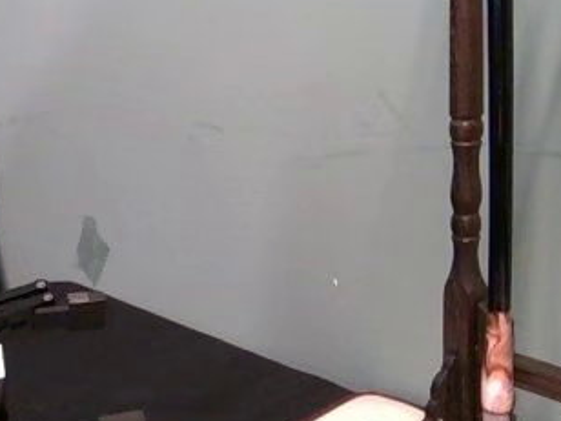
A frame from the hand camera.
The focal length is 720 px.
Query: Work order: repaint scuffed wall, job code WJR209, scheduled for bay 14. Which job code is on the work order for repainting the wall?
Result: WJR209
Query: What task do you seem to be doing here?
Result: Unclear; no task is evident.
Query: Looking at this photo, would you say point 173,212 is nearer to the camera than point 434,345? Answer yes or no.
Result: No
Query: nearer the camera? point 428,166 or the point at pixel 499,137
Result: The point at pixel 499,137
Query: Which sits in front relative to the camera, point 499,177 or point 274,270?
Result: Point 499,177
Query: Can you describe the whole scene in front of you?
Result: A pale grey wall with scuffs and a darker diamond-shaped patch fills most of the view. A dark flat surface stretches across the lower left, with some small dark parts near the left edge. On the right, a dark wooden post stands beside a black pole with a pinkish-brown lower end.
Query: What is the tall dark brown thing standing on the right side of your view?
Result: It is a turned wooden post, with rounded rings carved into it.
